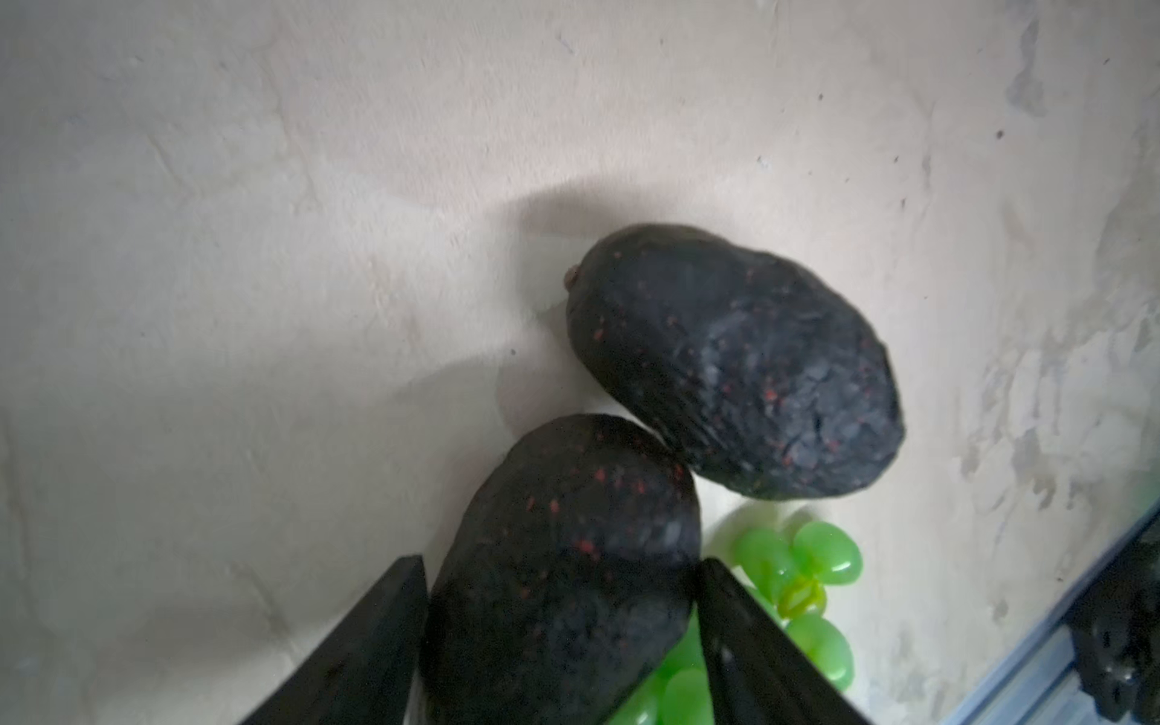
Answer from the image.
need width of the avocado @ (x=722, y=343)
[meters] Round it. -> I'd estimate 0.05 meters.
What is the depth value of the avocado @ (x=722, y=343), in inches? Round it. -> That's 3 inches.
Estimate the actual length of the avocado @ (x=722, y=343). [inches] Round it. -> My estimate is 3 inches.
